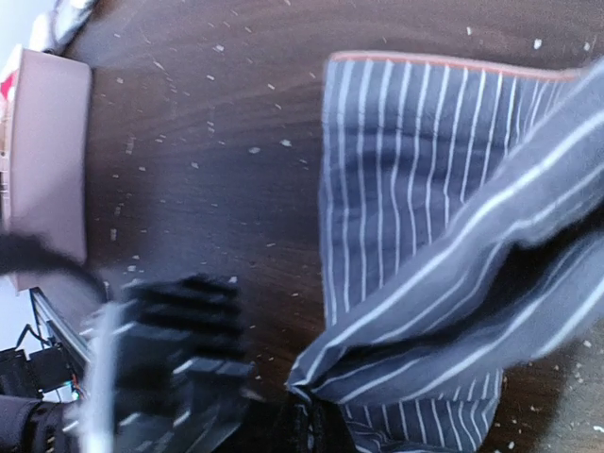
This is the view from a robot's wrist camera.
The depth of the spot at pixel (330,376) is 10.2 centimeters.
The camera sees the spot at pixel (311,219) at a depth of 14.4 centimeters.
The spot at pixel (464,75) is at a depth of 10.4 centimeters.
